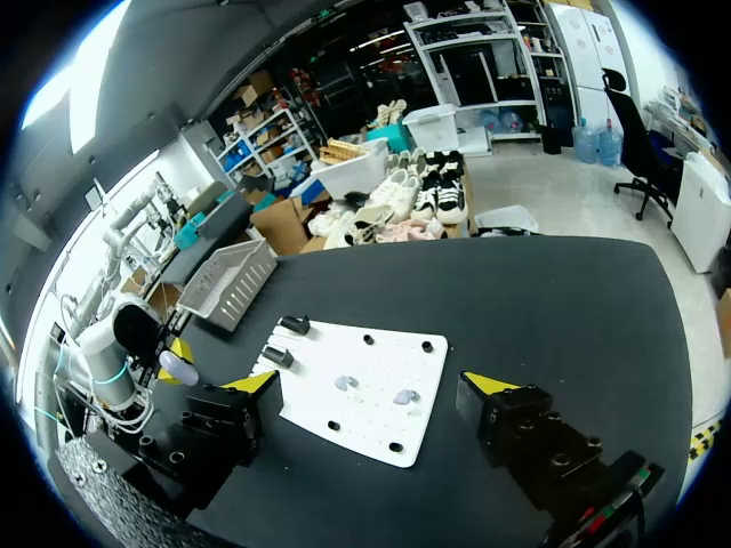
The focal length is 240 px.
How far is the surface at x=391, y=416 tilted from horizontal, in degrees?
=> 1
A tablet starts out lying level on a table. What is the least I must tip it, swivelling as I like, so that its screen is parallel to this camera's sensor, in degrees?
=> 52
